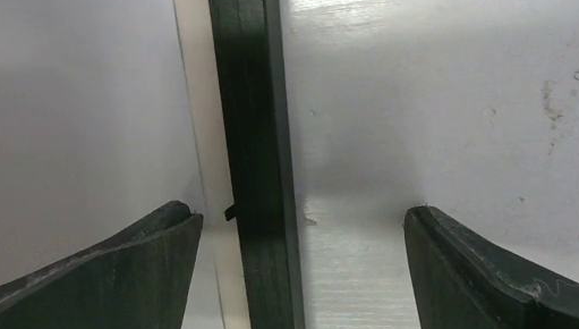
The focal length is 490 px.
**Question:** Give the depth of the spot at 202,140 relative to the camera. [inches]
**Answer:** Roughly 6.1 in

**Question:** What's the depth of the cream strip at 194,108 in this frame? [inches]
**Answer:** Roughly 5.9 in

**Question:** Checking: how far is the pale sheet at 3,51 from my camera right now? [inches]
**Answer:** Roughly 6.2 in

